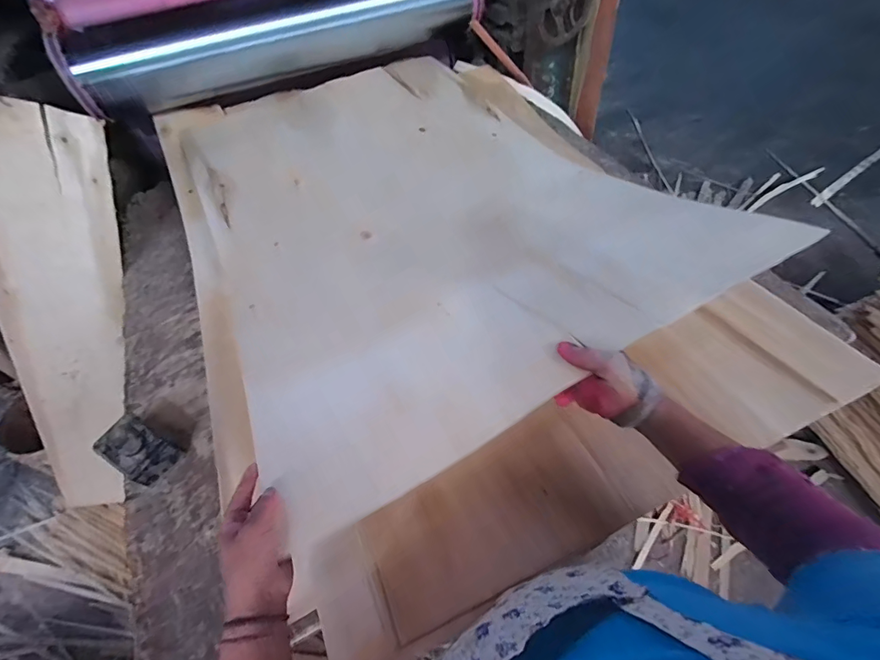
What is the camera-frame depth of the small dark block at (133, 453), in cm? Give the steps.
Opposite edges: (111, 426), (164, 473)
True size parallel to the image plane ≈ 11.7 cm
Apparent size = √((164 - 111)² + (473 - 426)²) = 71 px
Focal length ≈ 400 px
Depth = focal length · true size / apparent size = 400 · 11.7 / 71 = 65.9 cm
